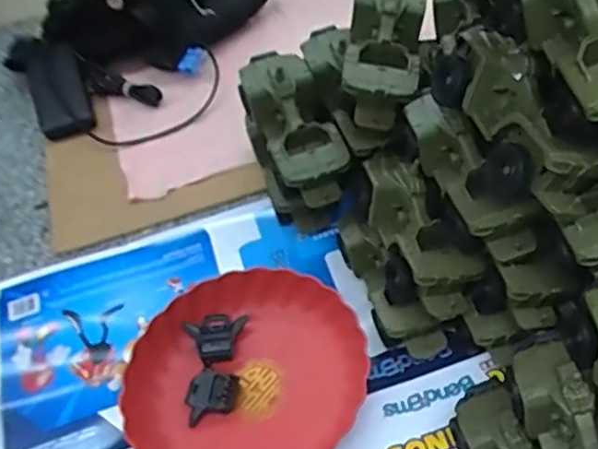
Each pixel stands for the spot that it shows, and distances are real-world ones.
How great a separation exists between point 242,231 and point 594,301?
45.8 cm

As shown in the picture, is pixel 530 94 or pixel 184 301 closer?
pixel 530 94

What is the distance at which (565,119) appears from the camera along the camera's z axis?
485mm

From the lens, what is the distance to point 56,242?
82.9 centimetres

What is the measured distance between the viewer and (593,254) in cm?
48.8

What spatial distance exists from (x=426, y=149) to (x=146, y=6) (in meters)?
0.51

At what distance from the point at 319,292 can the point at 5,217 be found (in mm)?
436

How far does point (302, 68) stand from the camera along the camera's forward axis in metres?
0.76

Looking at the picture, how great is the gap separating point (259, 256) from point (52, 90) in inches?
16.44

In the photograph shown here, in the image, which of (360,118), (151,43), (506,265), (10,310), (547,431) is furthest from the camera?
(151,43)

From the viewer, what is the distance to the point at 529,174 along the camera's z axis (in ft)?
1.61

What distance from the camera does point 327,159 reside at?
693 millimetres

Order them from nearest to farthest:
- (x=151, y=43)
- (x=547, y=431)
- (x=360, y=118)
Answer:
(x=547, y=431) → (x=360, y=118) → (x=151, y=43)

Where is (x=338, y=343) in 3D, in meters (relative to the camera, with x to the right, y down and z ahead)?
(0.042, 0.125, 0.657)

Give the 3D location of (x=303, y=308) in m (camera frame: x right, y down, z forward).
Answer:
(0.006, 0.093, 0.702)

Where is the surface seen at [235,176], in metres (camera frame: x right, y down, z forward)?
(-0.080, -0.061, 0.856)

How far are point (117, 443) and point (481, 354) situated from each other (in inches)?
15.44

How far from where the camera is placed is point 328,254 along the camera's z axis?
0.77 m

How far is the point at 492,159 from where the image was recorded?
51.7 centimetres

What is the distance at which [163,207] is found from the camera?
84.4 centimetres

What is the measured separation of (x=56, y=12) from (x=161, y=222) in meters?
0.34

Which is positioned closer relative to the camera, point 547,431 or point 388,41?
point 547,431

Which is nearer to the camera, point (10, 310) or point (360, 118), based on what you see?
point (360, 118)
